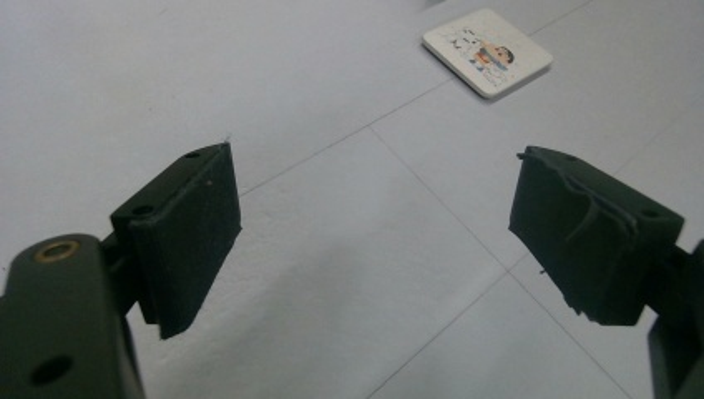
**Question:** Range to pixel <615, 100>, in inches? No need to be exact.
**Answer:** 8

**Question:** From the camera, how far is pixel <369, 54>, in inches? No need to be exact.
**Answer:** 8

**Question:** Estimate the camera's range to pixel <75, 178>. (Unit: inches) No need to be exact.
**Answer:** 6

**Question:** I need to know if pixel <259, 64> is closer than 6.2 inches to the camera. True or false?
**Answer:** false

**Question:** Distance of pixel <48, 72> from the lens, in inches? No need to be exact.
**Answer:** 7

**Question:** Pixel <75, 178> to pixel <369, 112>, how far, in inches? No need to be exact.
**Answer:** 5

